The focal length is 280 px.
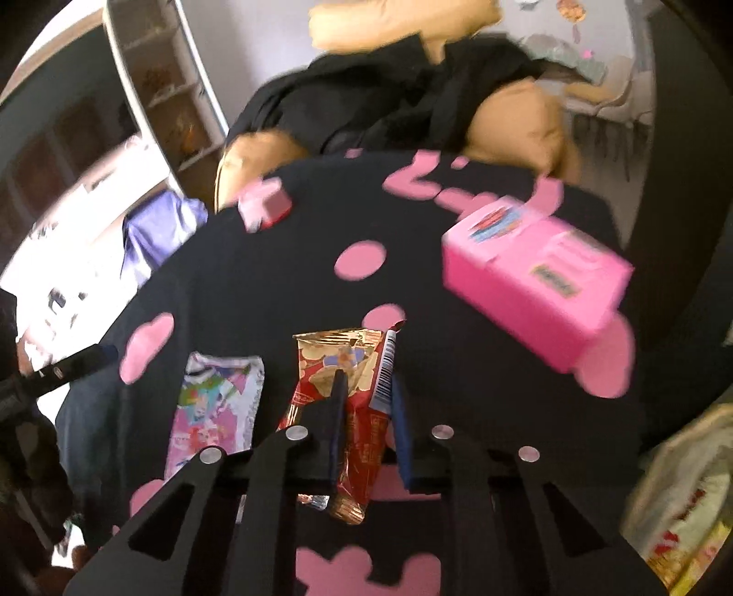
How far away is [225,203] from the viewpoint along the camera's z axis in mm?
532

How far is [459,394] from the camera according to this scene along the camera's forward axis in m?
0.146

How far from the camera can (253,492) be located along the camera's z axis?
5.3 cm

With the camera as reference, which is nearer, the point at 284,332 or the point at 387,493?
the point at 387,493

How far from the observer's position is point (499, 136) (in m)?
0.317

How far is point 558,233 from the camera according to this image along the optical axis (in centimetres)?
14.2

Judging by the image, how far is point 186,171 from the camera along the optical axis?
133.7cm

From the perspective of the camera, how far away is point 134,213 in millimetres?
1203

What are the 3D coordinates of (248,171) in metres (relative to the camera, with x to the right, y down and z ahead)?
(-0.253, -0.292, 0.517)

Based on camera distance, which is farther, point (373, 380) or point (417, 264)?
point (417, 264)

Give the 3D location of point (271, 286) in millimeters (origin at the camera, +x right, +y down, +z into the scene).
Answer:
(-83, -19, 238)

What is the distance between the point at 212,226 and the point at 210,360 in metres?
0.254

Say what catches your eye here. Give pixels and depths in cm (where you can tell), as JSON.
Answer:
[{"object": "pink cartoon wrapper", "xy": [211, 413], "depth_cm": 16.0}, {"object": "pink carton", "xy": [532, 284], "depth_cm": 12.9}, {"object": "open bag", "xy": [687, 504]}, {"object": "red snack wrapper", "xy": [321, 367], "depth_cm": 13.2}]

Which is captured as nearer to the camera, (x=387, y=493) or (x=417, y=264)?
(x=387, y=493)

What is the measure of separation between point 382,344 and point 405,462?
60 mm

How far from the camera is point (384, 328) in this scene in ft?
0.609

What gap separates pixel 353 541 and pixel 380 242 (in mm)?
224

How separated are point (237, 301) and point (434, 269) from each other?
170mm
